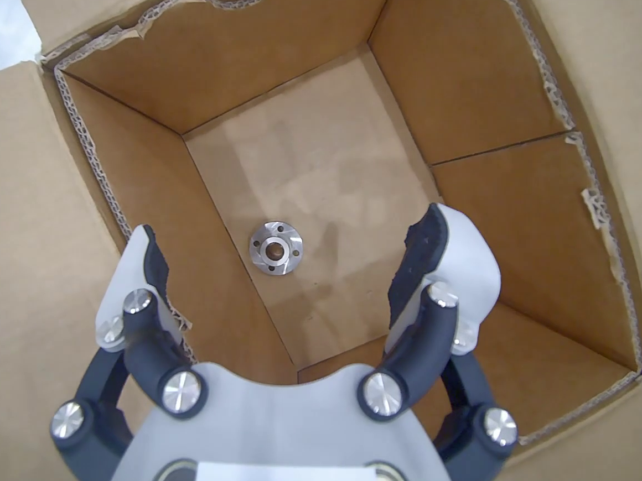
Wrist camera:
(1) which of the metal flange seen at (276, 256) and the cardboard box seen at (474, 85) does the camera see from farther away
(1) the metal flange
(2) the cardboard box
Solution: (1) the metal flange
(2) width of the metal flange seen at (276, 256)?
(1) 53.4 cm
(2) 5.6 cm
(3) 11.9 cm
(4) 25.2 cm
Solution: (2) 5.6 cm
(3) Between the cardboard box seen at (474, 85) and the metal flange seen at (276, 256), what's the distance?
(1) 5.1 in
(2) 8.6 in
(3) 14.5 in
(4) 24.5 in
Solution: (2) 8.6 in
